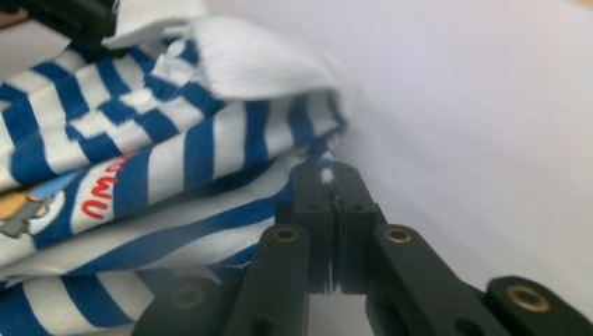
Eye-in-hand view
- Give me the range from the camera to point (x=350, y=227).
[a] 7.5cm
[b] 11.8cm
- a
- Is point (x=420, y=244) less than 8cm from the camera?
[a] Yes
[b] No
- a
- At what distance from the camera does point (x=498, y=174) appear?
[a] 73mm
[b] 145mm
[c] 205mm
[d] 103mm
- b
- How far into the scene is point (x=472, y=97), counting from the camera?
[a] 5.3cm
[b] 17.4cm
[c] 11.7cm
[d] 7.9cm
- b
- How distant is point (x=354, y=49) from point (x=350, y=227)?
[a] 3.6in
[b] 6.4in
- b
